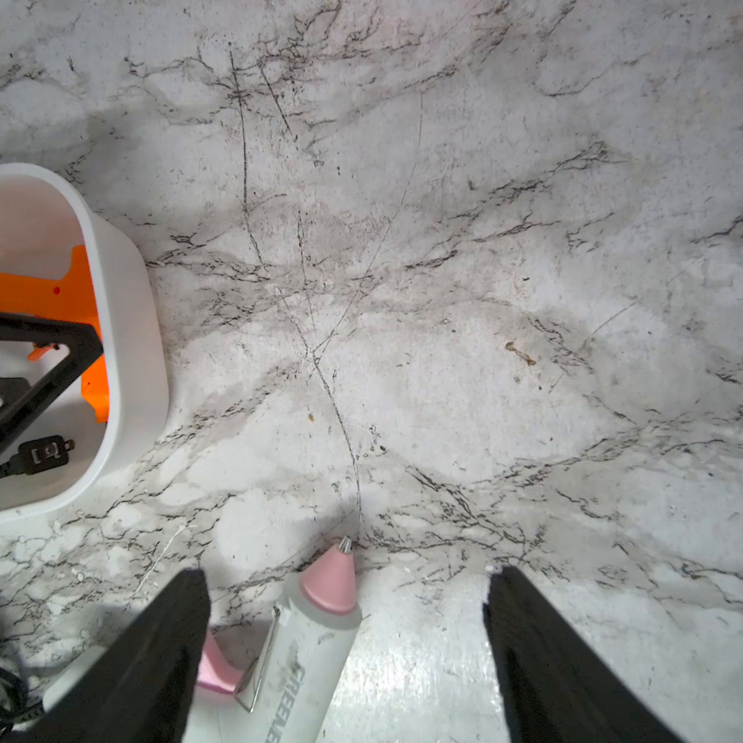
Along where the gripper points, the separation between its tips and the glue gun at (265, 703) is 1.9 inches.
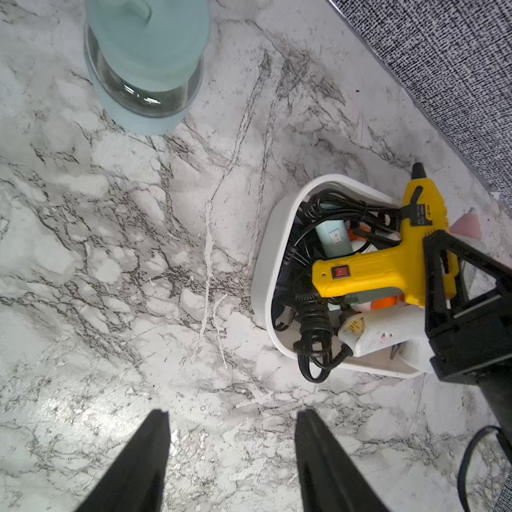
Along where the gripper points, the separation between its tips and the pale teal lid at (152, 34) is 4.9 inches.
